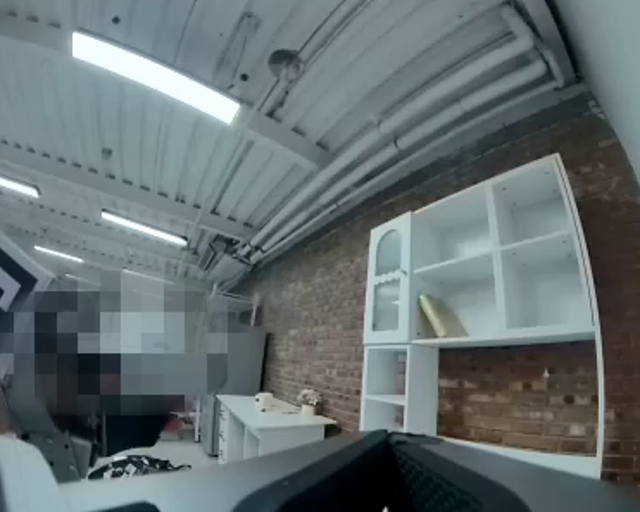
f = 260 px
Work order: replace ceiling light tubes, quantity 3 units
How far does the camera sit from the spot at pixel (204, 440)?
2.51 m
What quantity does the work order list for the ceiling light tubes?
3 units
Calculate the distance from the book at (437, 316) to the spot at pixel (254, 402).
1.93 m
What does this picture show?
It shows a tilted view of an indoor room with white furniture along a wall, long ceiling lights and a pixelated area on the left.
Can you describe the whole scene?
A large room with a white, ribbed ceiling, exposed pipes and long bright lights is seen at an angle. A mostly empty white shelving unit stands on the right, and a white counter with a few small items on it is farther back. Dark gripper parts fill the bottom edge, and part of the left side is blurred into blocks.
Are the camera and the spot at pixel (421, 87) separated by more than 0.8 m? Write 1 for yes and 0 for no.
1
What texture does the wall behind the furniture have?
Rows of exposed brick
